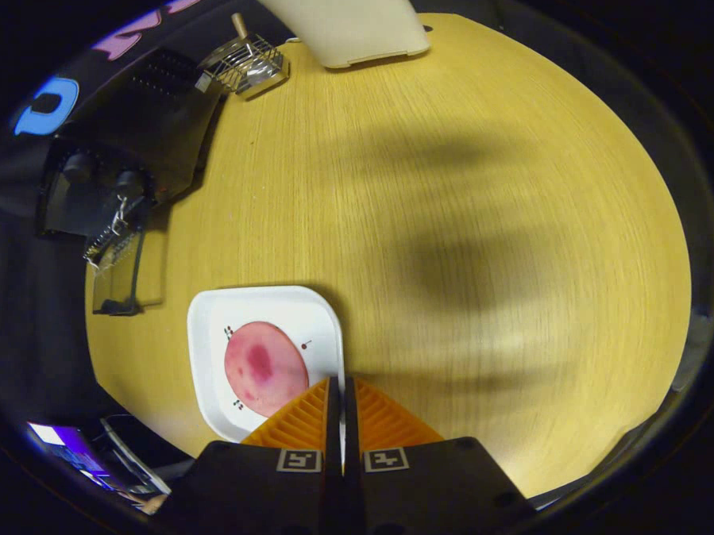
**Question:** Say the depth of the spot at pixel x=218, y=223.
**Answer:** Looks like 213 millimeters.

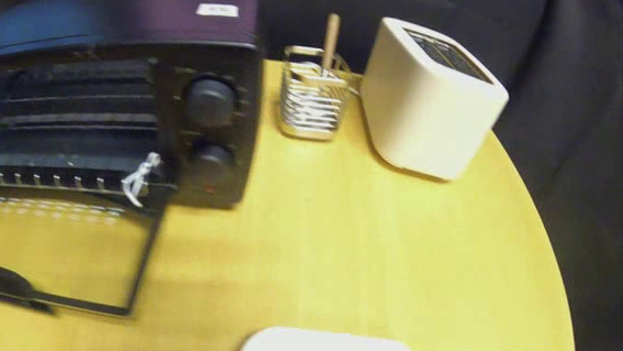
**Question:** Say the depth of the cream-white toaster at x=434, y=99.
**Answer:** Looks like 379 millimeters.

